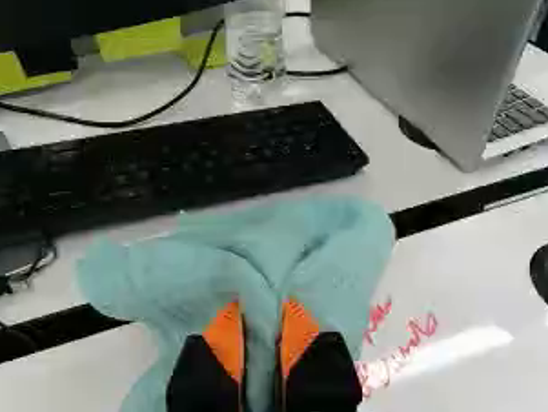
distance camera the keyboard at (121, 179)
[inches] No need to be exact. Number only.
15
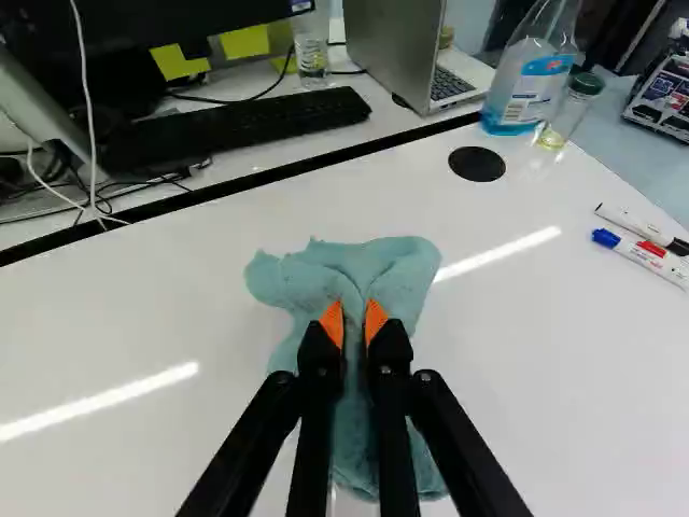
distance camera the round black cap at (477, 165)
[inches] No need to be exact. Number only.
16
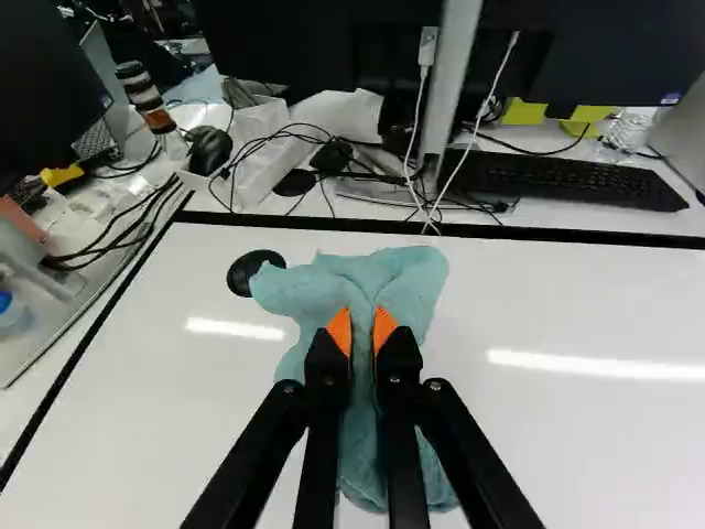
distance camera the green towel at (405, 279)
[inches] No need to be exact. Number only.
7
